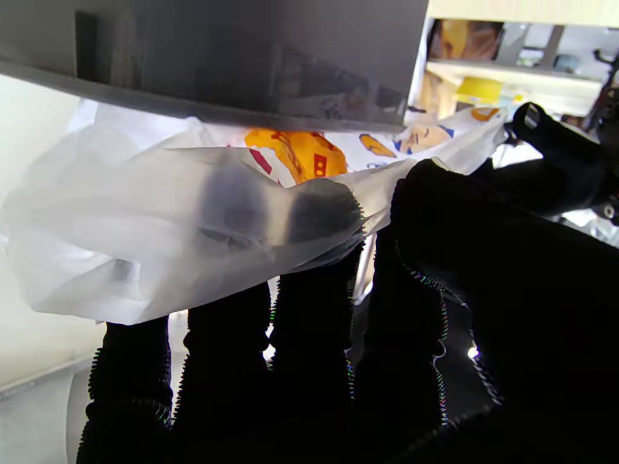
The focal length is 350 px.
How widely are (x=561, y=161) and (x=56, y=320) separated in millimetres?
611

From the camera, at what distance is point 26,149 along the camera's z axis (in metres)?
0.43

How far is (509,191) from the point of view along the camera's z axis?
296mm

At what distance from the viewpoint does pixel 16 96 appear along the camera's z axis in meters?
0.41

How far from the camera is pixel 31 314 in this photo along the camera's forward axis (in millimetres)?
459

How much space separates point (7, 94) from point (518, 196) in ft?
1.80

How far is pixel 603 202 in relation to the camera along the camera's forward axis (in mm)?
312

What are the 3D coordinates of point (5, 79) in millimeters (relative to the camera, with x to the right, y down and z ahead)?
(-347, -174, 396)

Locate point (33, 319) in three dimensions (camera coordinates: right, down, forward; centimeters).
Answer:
(-36.7, 11.7, 46.2)

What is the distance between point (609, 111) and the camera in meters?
0.30

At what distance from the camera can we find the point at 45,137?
442 millimetres

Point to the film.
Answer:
(118, 232)

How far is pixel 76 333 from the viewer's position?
519 mm
